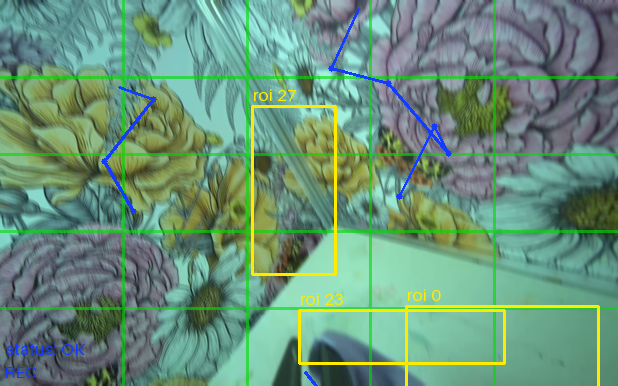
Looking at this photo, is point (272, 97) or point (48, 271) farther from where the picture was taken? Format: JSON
{"estimate": "point (272, 97)"}
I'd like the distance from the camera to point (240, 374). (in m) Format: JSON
{"estimate_m": 0.573}
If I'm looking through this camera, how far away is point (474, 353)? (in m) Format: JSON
{"estimate_m": 0.383}
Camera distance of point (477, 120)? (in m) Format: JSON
{"estimate_m": 0.380}
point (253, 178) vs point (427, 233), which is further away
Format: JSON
{"estimate": "point (253, 178)"}
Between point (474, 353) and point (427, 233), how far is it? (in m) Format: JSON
{"estimate_m": 0.273}
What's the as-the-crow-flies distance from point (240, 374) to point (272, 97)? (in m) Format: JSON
{"estimate_m": 0.674}
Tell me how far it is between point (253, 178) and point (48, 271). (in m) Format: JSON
{"estimate_m": 0.455}
